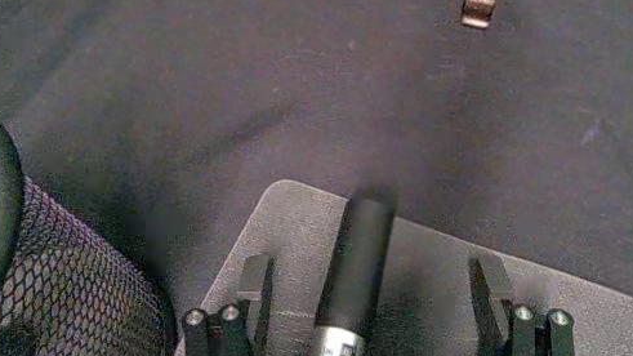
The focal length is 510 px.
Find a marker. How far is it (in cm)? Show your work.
Pixel: (352, 285)
Opposite edges: (325, 283), (378, 296)
Size in the image = √((378 − 325)² + (296 − 283)²) = 55 px
True size ≈ 1.8 cm
Depth = focal length × true size / size in the image = 510 × 1.8 / 55 = 16.7 cm
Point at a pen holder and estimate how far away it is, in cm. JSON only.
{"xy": [70, 345], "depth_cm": 11.8}
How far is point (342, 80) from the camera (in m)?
0.239
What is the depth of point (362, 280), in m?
0.165
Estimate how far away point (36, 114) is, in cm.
23.2
